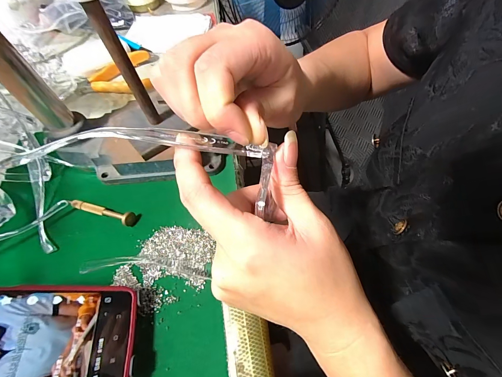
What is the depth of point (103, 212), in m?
0.28
